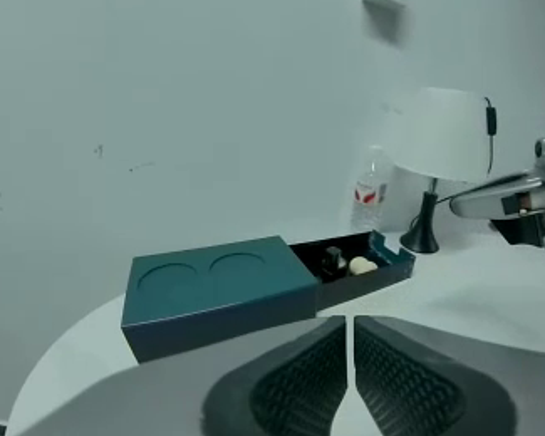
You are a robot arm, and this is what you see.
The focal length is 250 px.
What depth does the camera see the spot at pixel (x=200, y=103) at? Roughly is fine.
431 millimeters
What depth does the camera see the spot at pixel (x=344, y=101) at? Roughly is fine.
474 millimeters
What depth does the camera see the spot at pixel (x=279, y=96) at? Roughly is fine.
450 millimeters
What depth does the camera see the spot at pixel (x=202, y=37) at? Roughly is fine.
386 millimeters
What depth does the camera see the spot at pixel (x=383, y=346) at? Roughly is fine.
80 millimeters
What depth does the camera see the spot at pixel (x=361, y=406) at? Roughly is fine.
232 millimeters
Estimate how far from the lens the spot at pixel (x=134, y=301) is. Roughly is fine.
306 millimeters
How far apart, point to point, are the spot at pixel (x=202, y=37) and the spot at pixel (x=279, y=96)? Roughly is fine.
172 millimeters
